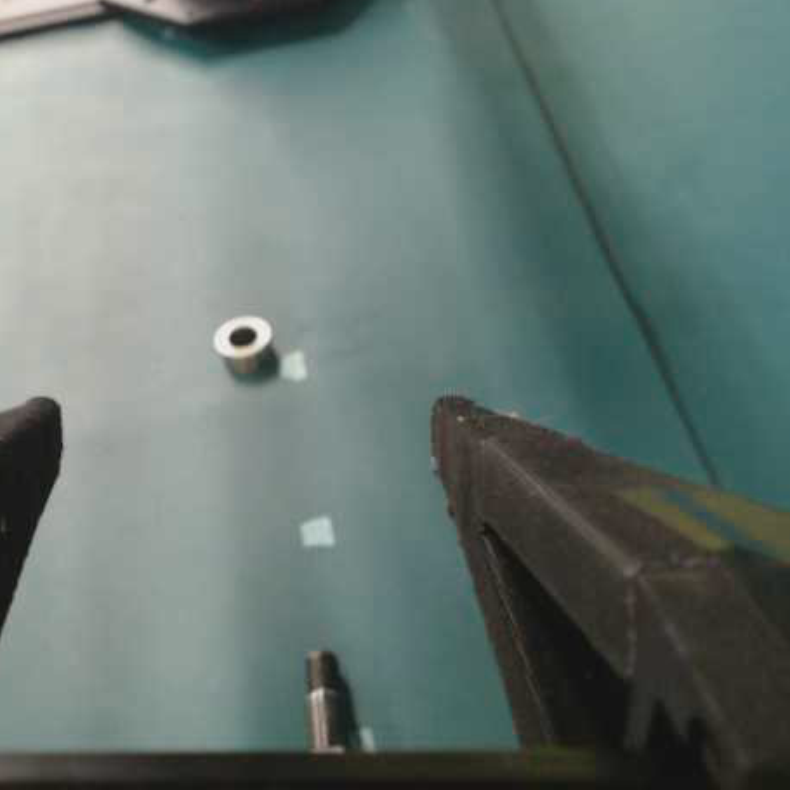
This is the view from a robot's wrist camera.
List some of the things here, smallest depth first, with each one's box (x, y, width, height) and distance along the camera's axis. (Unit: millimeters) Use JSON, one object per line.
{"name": "dark metal pin", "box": [306, 651, 45, 103], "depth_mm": 377}
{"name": "metal flanged bushing", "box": [214, 316, 60, 59], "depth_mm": 509}

